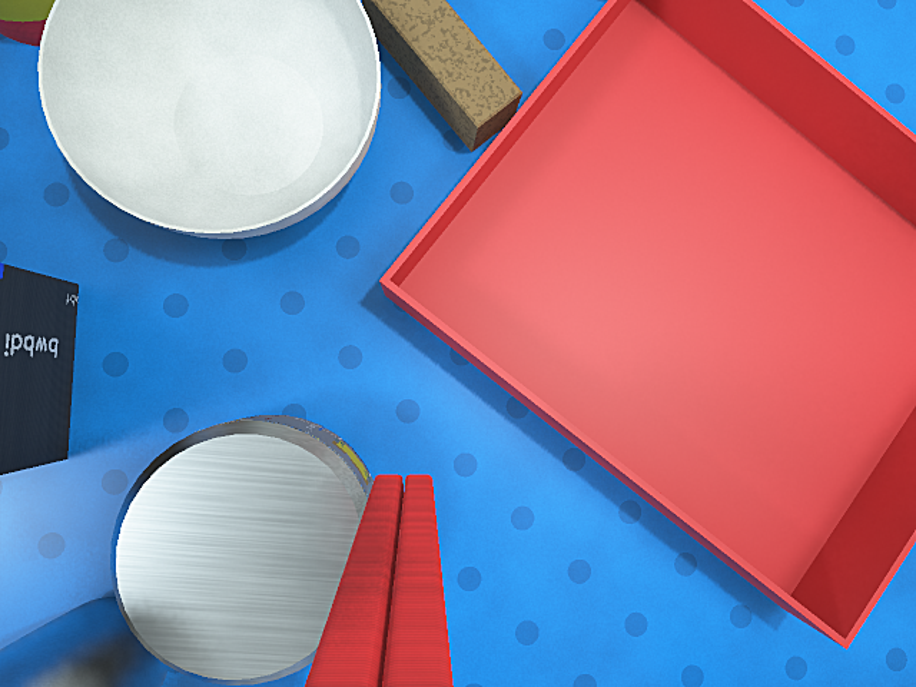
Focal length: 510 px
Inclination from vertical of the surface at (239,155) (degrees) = 90
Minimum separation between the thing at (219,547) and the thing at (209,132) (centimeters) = 6.2
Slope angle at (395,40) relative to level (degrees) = 89
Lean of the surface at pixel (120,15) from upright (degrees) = 30
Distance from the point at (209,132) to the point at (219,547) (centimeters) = 15.7
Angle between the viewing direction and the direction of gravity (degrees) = 6
